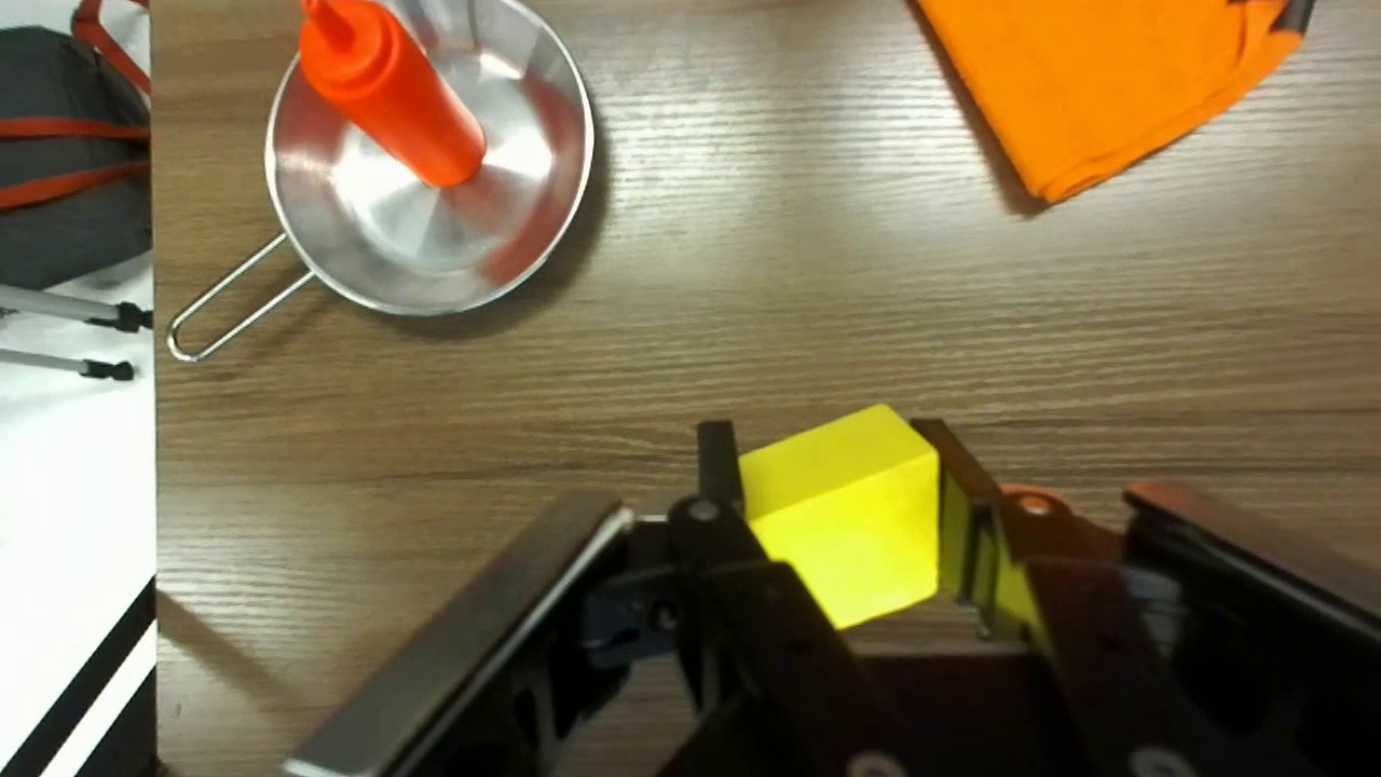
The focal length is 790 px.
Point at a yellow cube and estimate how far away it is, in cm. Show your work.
Pixel: (846, 517)
Endpoints: (820, 426), (890, 613)
Size in pixels = √((890 − 820)² + (613 − 426)²) = 200 px
Physical size ≈ 3.9 cm
Depth = focal length × physical size ÷ size in pixels = 790 × 3.9 ÷ 200 = 15.4 cm
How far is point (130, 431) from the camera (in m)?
1.10
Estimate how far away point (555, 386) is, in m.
0.34
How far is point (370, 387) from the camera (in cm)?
34.7
